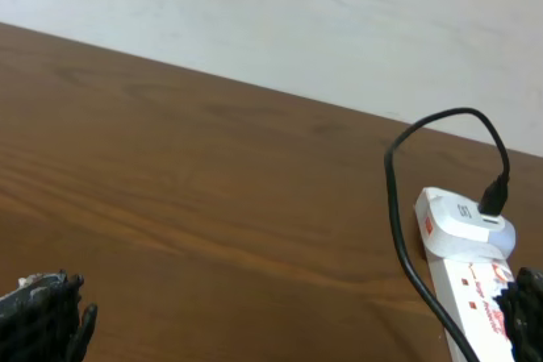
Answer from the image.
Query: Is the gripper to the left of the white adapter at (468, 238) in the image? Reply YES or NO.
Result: YES
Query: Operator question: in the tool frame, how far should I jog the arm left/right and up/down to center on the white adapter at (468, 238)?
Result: Move the gripper 0.139 m to the right and 0.120 m down.
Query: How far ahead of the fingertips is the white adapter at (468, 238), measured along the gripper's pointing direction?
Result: About 0.199 m, forward only.
